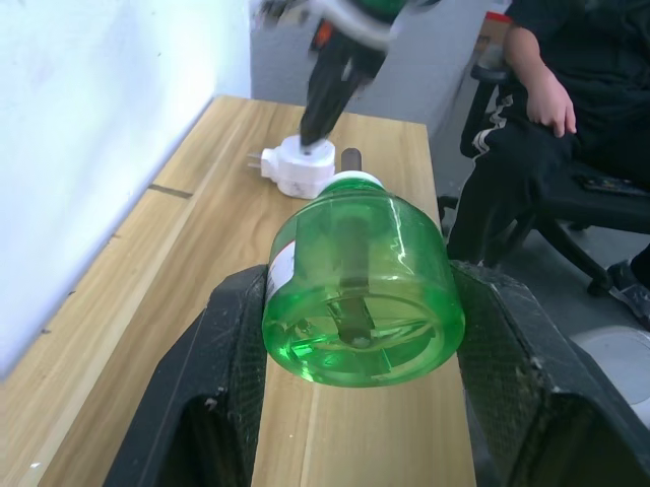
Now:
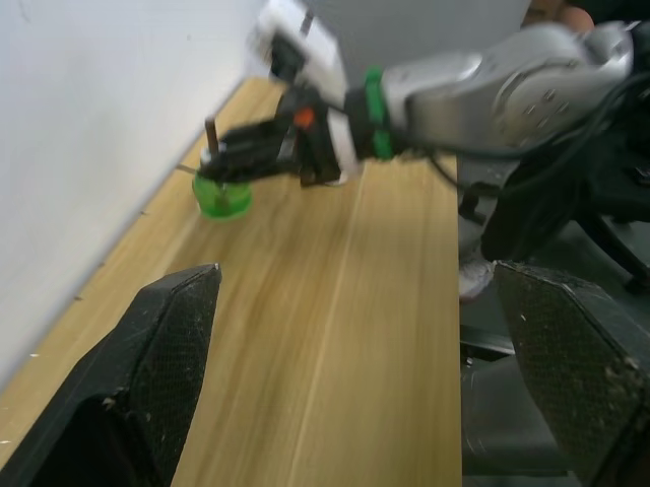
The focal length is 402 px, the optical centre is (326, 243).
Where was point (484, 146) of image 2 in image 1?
moved
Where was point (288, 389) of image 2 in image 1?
[288, 412]
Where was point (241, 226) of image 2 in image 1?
[222, 245]
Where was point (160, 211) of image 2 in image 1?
[134, 233]
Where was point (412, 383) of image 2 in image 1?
[416, 395]
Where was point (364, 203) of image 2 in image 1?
hidden
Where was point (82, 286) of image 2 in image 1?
[50, 317]
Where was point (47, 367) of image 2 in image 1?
[11, 411]
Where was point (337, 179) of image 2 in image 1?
moved
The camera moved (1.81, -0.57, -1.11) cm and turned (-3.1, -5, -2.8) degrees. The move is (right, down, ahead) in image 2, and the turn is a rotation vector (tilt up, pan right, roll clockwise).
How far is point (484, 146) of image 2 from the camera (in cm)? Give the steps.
In image 1: it moved, so can't triangulate
Estimated depth ≈ 25.1 cm
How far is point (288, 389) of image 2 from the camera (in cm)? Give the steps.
In image 1: (288, 412)
Lens distortion: small
With the camera's turn undone = (288, 412) rotated by (3.1, 5, 2.8) degrees = (316, 385)
Disparity in x = 316 - 288 = 28 px
Pixels from centre = 316 - 326 = -10 px
Depth = (focal length · move right - pixels from centre · move ahead) / disparity = (402 · 1.81 - (-10) · (-1.11)) / 28 = (727.62 - 11.1) / 28 = 716.52 / 28 = 25.6 cm
